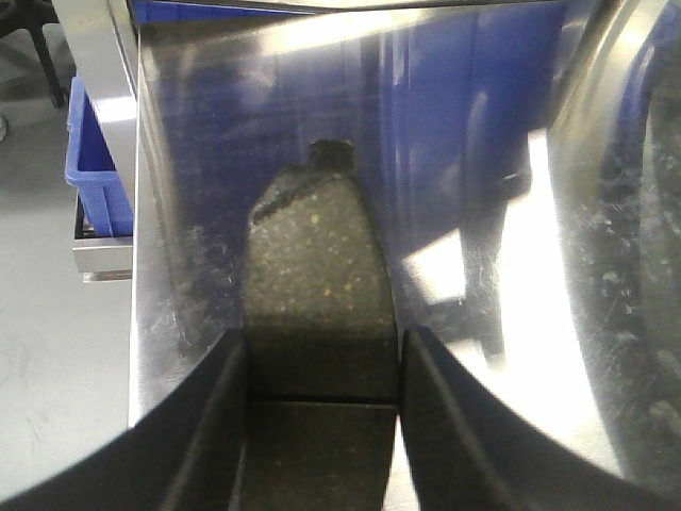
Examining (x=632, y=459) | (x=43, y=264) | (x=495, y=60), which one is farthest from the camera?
(x=43, y=264)

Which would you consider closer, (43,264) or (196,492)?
(196,492)

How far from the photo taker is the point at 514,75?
54.1cm

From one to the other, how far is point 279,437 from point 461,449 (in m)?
0.05

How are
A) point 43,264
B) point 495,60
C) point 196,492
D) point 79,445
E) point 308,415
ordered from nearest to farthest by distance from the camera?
point 196,492
point 308,415
point 495,60
point 79,445
point 43,264

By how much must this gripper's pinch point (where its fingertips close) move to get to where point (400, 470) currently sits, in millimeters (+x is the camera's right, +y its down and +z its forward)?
(41, 103, 178)

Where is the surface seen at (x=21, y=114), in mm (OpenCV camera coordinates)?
(-791, -308, 1375)

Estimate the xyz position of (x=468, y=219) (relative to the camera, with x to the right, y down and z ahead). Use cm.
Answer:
(11.2, -1.1, 41.7)

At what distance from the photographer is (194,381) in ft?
0.30

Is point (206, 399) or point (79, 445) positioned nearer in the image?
point (206, 399)

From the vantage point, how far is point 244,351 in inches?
4.10

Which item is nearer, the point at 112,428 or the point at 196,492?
the point at 196,492

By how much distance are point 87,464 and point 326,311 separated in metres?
0.05

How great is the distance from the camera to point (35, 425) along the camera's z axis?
1071 mm

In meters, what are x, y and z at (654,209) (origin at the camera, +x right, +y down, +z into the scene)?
(0.270, -0.020, 0.438)

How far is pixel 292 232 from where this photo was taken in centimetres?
11.3

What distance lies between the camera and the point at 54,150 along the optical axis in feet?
4.46

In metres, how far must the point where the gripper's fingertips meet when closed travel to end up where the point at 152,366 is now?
0.24

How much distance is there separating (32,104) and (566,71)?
1337 millimetres

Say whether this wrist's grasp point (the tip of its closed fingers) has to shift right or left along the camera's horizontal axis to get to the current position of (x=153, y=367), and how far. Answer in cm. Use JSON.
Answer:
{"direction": "left", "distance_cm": 10.9}

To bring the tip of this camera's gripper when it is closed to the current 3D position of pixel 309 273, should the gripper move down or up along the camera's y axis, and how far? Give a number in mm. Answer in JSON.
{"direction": "up", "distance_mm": 22}

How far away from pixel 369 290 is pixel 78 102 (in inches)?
36.53

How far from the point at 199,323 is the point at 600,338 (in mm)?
271

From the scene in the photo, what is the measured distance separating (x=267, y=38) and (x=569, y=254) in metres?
0.36

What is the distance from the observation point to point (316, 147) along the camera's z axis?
26.9 centimetres

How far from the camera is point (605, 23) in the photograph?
614 mm

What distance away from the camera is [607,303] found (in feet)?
1.24
